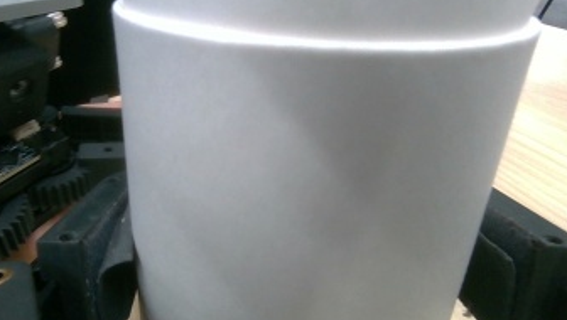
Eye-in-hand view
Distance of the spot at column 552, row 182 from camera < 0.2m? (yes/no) no
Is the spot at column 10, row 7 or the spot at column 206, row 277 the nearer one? the spot at column 206, row 277
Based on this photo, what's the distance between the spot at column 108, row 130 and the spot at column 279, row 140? 0.129m
